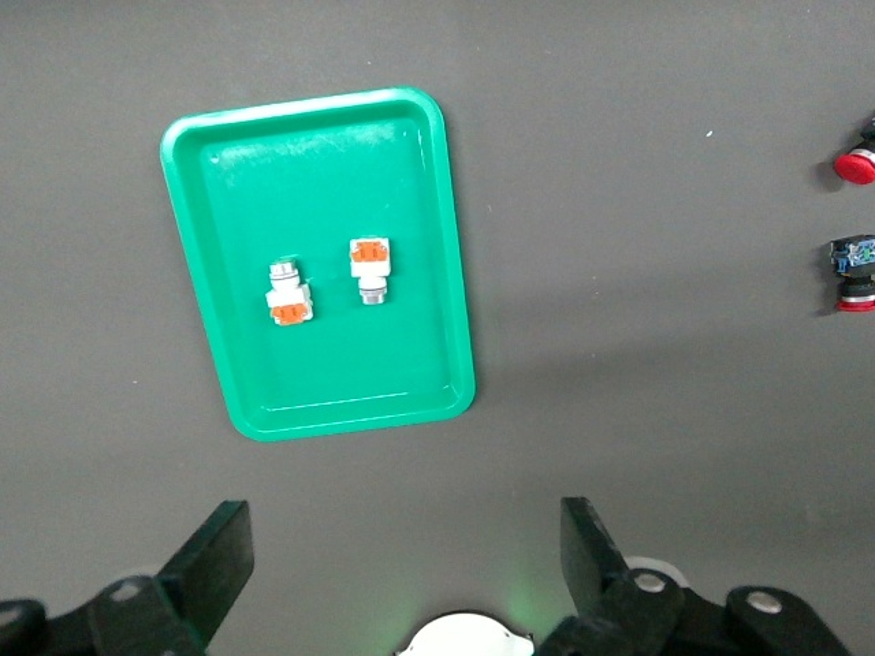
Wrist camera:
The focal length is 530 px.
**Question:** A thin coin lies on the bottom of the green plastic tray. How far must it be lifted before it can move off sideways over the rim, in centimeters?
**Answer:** 2.8 centimeters

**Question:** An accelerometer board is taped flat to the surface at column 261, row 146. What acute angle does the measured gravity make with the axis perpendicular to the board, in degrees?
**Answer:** 3°

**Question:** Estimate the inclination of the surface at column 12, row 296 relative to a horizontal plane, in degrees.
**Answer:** 0°

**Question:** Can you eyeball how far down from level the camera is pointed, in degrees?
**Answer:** 74°

